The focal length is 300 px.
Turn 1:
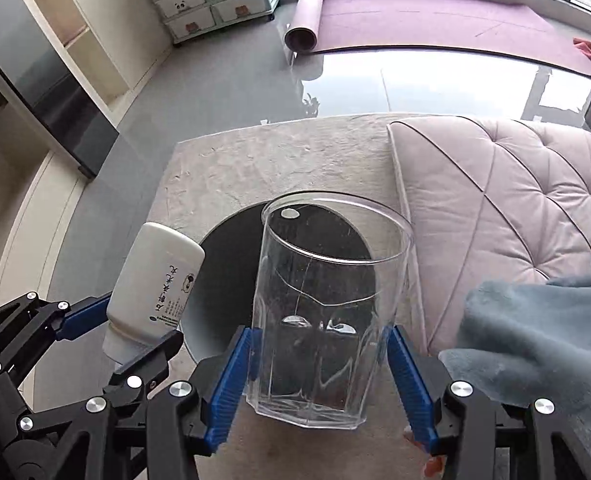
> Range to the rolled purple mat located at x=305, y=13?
1047 mm
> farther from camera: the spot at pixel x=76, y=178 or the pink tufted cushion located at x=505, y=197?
the spot at pixel x=76, y=178
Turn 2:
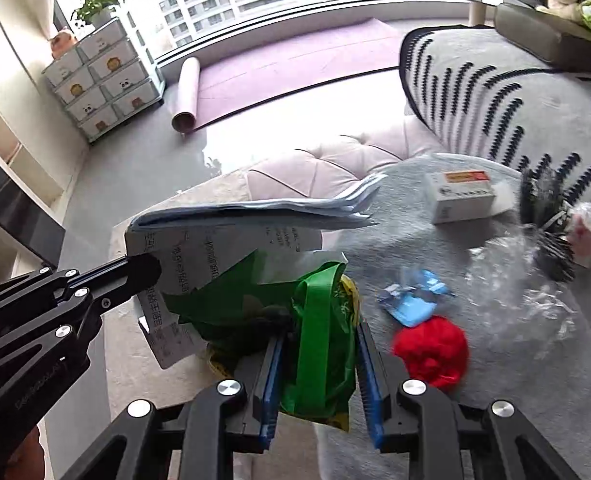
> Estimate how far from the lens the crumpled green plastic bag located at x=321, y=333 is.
89 mm
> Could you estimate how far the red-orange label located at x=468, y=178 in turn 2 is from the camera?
337 mm
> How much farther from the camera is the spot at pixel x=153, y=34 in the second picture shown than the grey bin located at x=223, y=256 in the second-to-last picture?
1417 mm
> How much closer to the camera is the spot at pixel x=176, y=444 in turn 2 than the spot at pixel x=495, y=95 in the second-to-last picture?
676 mm
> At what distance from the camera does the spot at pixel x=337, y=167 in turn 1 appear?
709 mm
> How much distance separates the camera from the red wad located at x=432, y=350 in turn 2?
232 mm
